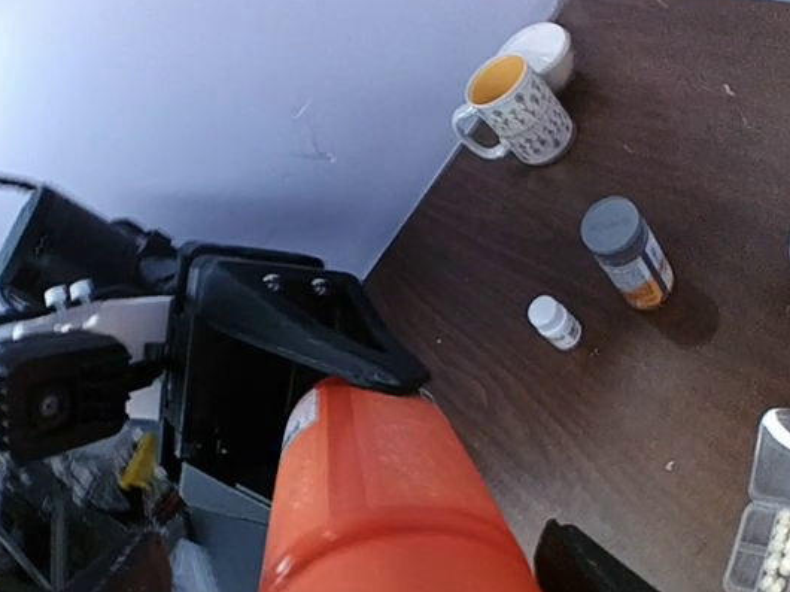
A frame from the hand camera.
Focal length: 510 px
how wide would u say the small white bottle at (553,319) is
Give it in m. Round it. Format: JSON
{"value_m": 0.03}
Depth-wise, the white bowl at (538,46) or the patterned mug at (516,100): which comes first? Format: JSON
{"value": "patterned mug"}
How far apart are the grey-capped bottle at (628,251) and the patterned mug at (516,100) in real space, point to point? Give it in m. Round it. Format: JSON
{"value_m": 0.24}
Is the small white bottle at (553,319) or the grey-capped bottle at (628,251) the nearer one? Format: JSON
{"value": "grey-capped bottle"}
